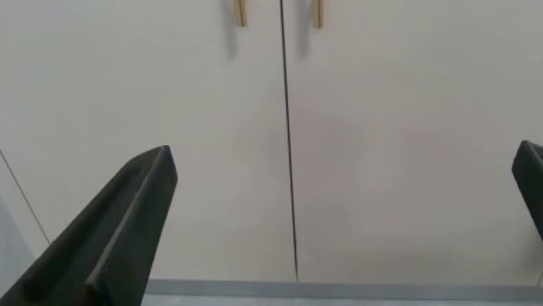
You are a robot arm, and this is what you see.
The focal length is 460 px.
### What's the distance from my viewpoint to point (526, 264)?
69.2cm

### Is point (268, 285) set back farther from the camera than point (397, 219)?
yes

### At what distance from the camera does point (464, 281) appear?
73.0cm

### What is the true 3D distance from point (358, 112) to point (232, 278)?
37.8cm

### Distance of point (232, 278) from the lens?
77.8cm

### Distance of point (397, 219) relative to point (464, 281)?
18.8cm

### Camera distance of point (358, 112)?
56.8cm

